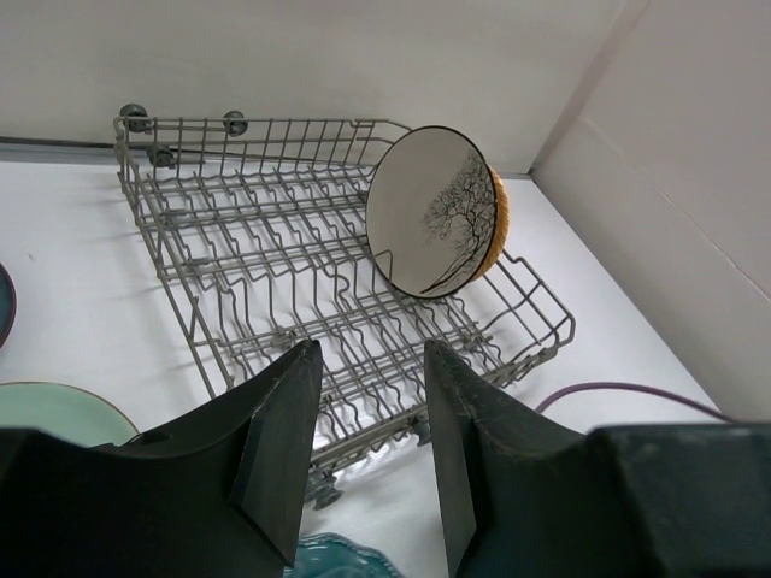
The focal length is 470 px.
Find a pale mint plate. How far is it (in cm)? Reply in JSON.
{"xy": [60, 416], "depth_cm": 38.8}
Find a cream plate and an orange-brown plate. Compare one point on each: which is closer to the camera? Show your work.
Cream plate: pixel (433, 211), depth ≈ 61.0 cm
Orange-brown plate: pixel (492, 219), depth ≈ 54.4 cm
Comparison: 54.4 < 61.0
Closer to the camera: orange-brown plate
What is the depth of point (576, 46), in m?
0.836
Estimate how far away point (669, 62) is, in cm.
78.3
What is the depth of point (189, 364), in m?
0.469
